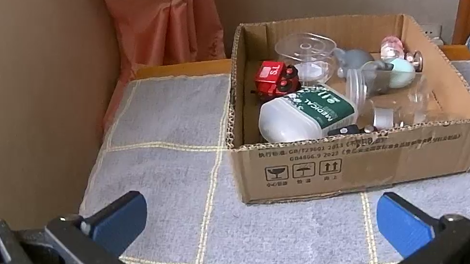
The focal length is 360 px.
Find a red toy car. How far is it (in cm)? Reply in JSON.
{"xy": [276, 78], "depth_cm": 40.4}
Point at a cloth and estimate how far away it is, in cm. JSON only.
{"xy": [170, 163], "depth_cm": 37.3}
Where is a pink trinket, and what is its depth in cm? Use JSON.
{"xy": [392, 45], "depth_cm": 44.6}
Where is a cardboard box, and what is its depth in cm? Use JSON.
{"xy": [363, 167], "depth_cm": 30.2}
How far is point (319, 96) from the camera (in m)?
0.35
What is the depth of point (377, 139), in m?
0.28
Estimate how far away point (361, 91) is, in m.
0.37
